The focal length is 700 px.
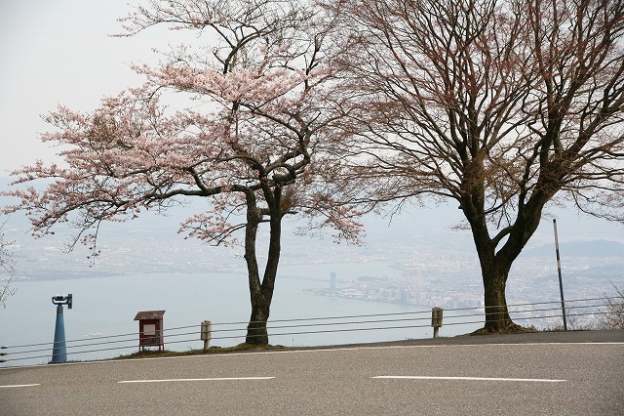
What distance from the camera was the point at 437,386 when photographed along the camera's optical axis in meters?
9.73

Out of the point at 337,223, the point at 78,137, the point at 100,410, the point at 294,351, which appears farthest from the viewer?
the point at 337,223

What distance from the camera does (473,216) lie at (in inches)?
864

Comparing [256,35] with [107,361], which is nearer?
[107,361]

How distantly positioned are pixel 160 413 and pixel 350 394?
2575 mm

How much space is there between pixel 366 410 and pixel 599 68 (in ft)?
47.0

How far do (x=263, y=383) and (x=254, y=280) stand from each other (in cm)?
1184

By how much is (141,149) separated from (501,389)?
541 inches

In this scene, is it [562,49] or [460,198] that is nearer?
[562,49]

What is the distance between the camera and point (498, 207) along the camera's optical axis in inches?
856

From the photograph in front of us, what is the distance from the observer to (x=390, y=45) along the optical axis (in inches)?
827

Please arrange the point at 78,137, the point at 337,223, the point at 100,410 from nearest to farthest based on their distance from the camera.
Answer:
the point at 100,410 → the point at 78,137 → the point at 337,223

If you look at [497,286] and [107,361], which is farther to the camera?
[497,286]

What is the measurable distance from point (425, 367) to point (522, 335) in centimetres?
658

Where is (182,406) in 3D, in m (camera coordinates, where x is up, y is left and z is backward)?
(-2.75, 1.79, -9.69)

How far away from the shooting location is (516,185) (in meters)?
20.0

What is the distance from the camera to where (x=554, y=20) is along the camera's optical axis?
19.4 metres

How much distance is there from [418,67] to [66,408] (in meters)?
14.4

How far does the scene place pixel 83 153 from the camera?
20000mm

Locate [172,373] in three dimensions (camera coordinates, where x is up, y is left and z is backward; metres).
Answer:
(-3.18, 2.70, -13.46)

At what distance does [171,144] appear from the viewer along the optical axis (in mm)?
20625

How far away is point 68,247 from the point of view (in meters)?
22.4

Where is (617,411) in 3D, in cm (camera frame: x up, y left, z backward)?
(-228, -342, -782)
